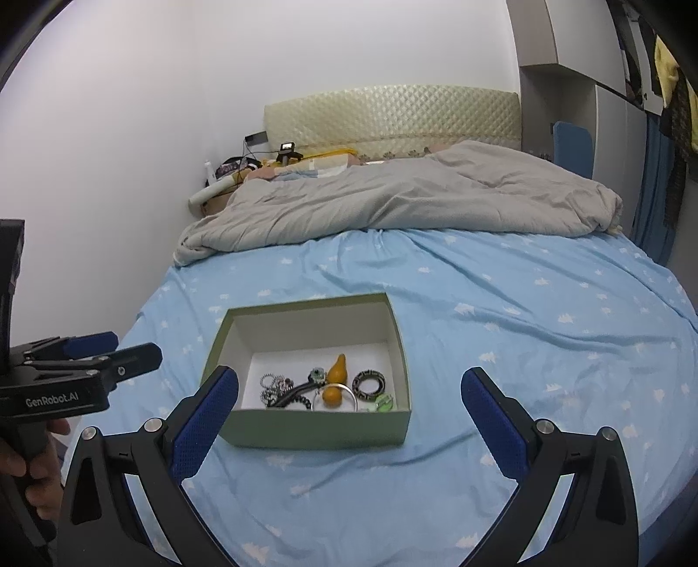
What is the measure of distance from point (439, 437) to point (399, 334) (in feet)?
0.47

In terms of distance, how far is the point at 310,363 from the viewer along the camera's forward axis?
1.337 feet

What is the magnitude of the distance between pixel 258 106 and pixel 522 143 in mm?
1839

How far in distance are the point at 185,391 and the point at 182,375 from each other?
0.04 m

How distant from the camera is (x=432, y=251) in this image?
608 millimetres

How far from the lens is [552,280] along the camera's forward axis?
47.1 cm

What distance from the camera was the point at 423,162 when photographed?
3.578ft

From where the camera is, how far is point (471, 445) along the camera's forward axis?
10.41 inches

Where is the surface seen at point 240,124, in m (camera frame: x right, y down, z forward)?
(-0.746, -1.171, 1.517)

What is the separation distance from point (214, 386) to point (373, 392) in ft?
0.97

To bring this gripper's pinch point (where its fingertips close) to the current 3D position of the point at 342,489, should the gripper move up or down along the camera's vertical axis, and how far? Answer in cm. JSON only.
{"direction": "down", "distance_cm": 19.5}

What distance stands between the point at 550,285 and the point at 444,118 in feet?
4.58

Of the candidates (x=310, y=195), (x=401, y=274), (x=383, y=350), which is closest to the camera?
(x=383, y=350)

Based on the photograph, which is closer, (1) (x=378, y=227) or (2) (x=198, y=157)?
(1) (x=378, y=227)

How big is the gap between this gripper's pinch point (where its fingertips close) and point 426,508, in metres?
0.24

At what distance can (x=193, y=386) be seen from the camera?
38.9cm

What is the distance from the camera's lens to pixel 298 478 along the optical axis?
0.26m

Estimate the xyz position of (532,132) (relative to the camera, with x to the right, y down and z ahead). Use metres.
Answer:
(1.308, -1.106, 1.287)

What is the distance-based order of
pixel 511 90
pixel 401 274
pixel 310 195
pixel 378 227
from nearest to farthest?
pixel 401 274, pixel 378 227, pixel 310 195, pixel 511 90

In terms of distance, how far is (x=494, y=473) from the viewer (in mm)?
226

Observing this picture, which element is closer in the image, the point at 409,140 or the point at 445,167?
the point at 445,167

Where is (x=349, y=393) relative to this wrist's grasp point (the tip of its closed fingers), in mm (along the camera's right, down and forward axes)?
(3, 108, 231)

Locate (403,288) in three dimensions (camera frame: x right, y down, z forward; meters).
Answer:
(0.108, -0.004, 0.501)

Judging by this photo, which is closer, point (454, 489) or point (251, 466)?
point (454, 489)

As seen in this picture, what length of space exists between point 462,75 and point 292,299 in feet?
5.90

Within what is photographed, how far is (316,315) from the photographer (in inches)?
15.14

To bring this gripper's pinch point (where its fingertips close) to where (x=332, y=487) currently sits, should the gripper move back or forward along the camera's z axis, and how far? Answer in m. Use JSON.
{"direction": "forward", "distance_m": 0.122}
